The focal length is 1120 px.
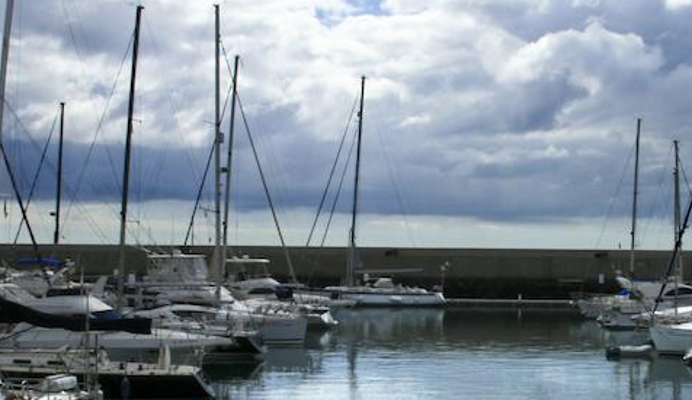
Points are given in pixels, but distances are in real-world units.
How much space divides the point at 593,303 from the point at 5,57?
53.2 meters

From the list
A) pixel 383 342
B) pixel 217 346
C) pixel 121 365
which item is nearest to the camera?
pixel 121 365

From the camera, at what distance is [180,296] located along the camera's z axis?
5851 centimetres

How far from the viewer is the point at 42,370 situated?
3190 cm

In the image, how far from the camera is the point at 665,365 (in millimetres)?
46072

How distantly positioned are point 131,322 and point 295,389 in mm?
5846

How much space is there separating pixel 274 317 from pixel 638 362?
18692mm

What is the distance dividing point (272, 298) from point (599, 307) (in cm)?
2283

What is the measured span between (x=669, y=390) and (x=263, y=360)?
18.7m

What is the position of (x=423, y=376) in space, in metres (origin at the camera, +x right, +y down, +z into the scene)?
(2.93, 6.64, 42.03)

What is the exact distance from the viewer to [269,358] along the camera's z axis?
164 ft

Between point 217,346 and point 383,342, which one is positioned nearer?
point 217,346

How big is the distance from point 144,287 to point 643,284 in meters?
34.1

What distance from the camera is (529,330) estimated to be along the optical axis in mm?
66831

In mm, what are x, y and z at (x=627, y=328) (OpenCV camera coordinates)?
(16942, 7734, 65996)

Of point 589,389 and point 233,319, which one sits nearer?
point 589,389

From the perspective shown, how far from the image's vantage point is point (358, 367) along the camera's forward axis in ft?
150

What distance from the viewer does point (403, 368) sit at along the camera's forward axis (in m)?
44.7

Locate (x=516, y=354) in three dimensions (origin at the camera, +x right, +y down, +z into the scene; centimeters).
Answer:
(786, 713, 5101)

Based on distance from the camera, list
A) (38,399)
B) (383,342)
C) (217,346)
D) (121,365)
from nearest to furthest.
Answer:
(38,399), (121,365), (217,346), (383,342)

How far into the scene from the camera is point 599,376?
42.2 meters

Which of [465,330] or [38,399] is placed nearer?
[38,399]

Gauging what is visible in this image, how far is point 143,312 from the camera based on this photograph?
4992 centimetres
